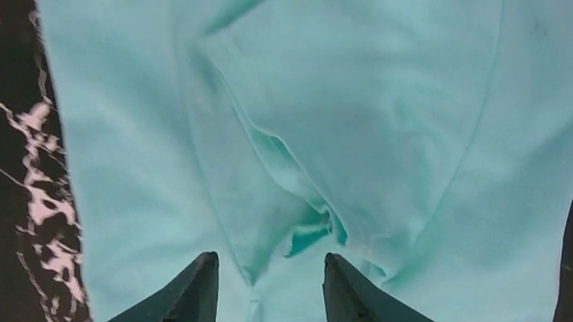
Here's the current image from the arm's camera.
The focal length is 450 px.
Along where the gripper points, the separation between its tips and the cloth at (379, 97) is 9.4 centimeters.
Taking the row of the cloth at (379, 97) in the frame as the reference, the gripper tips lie below it.
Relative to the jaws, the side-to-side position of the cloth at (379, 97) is 5.2 centimeters right.
